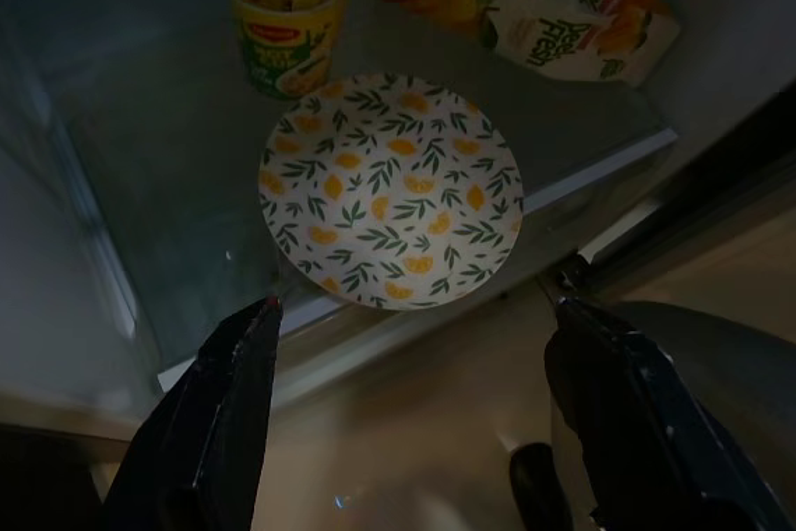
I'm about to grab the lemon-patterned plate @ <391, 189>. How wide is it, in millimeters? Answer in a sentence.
The lemon-patterned plate @ <391, 189> has a width of 143 mm.
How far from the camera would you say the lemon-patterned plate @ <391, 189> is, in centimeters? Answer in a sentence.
From where the picture was taken, the lemon-patterned plate @ <391, 189> is about 30.6 cm away.
